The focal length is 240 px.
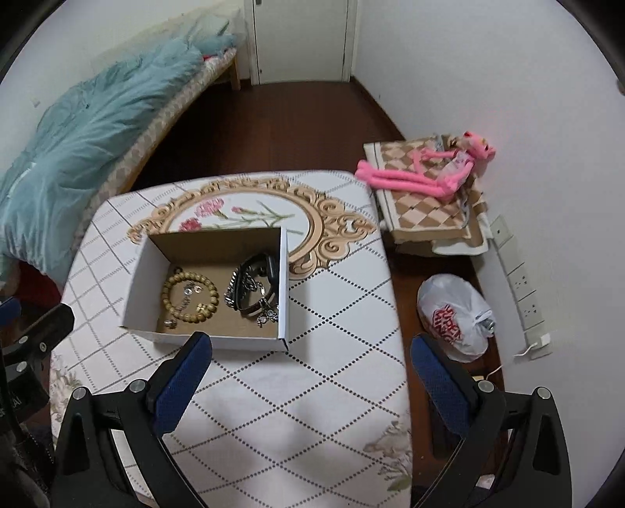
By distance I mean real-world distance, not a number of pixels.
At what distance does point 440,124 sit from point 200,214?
974 mm

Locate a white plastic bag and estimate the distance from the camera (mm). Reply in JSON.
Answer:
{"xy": [453, 312], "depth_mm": 550}

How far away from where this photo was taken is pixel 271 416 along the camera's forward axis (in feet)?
0.708

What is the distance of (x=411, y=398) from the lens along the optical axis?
1.950 feet

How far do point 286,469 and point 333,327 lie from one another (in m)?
0.173

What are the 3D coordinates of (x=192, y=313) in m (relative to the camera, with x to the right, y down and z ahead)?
(-0.145, 0.059, 0.268)

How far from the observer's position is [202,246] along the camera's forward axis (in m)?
0.270

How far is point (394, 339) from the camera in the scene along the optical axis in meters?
0.259

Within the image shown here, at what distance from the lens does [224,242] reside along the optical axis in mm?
266

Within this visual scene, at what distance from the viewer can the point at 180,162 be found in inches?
43.98

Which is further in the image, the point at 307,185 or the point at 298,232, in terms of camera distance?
the point at 307,185

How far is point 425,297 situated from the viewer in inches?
26.08

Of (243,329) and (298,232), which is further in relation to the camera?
(298,232)

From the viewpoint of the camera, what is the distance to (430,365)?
87mm

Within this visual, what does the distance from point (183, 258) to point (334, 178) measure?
269 millimetres

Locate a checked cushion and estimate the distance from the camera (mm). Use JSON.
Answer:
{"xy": [422, 211], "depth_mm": 655}

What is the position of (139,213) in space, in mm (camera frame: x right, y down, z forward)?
(-314, -95, 353)

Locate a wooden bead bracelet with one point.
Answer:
(190, 294)

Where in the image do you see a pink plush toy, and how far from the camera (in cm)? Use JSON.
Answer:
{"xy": [425, 172], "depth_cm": 74.1}

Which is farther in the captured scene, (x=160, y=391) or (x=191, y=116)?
(x=191, y=116)

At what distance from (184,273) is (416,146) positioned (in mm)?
874
